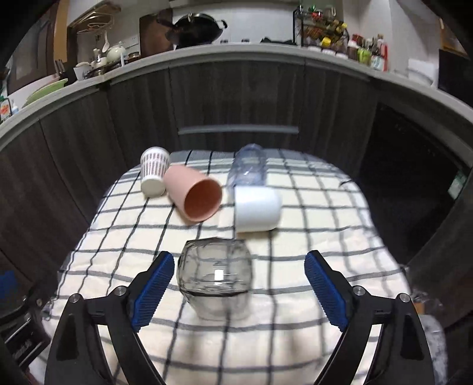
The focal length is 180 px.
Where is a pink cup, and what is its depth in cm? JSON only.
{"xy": [196, 194], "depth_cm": 31.8}
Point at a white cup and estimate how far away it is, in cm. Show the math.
Pixel: (258, 205)
Opposite edges: (234, 209), (281, 208)
Size in pixels = √((281 - 234)² + (209 - 208)²) = 47 px
True size ≈ 6.6 cm
Distance = focal length · true size / size in pixels = 180 · 6.6 / 47 = 25.3 cm
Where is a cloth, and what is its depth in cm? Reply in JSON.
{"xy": [286, 341], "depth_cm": 15.8}
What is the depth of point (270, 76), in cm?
63.8
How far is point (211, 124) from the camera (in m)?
0.804
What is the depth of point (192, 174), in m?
0.282
